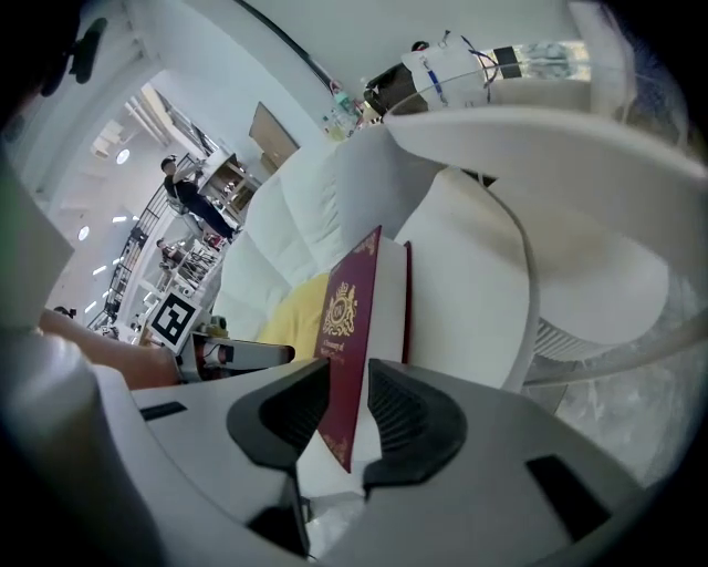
(1) Looking at this photo, is the spot at (326, 240) farther from the camera than the spot at (392, 175)?
Solution: yep
(2) What's the depth to the spot at (259, 289) (centimetres)?
Solution: 53.6
(3) How far back from the lens is the spot at (361, 230) (centimetres)?
Solution: 30.9
(4) Give me the range from the camera to the spot at (284, 174). I need it in centimetres.
Solution: 40.6
